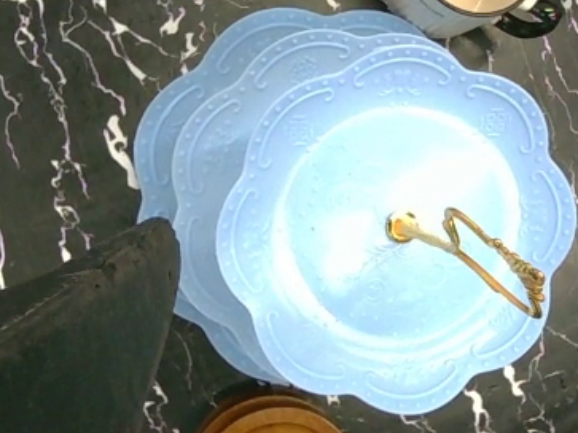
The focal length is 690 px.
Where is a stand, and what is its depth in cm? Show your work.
Position in the image: (378, 255)
Edges: (289, 383), (409, 25)
Span in the image = √((409 − 289)² + (383 − 25)²) = 378 px
Real span ≈ 15.8 cm
Distance = focal length × real span ÷ span in the image = 690 × 15.8 ÷ 378 = 28.8 cm
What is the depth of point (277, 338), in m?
0.28
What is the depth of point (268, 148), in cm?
27.6
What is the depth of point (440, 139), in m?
0.30
